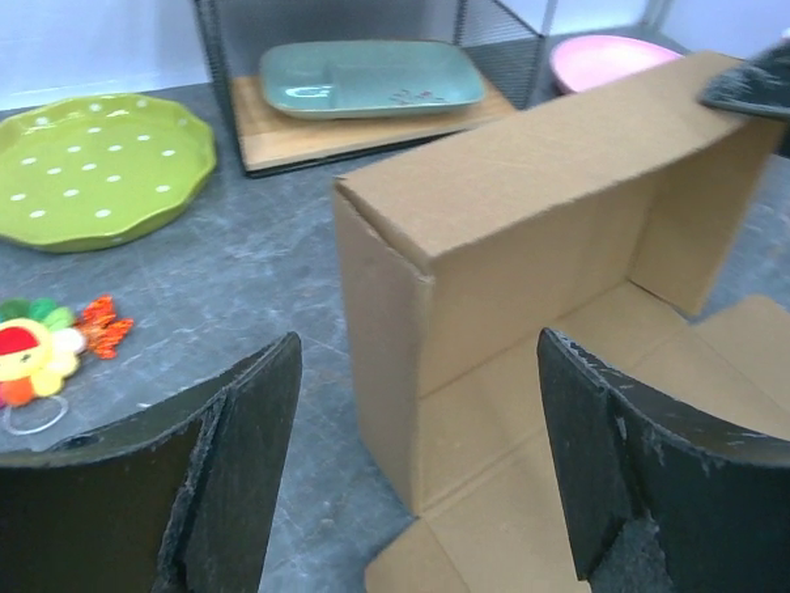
[request] To slide the pale green tray at x=100, y=170 away from the centre of the photo, which side of it should you push on, left or right?
[reply] Right.
[request] After spinning the image a half circle, would the box at x=582, y=216 lie right or left of centre?
[reply] Left.
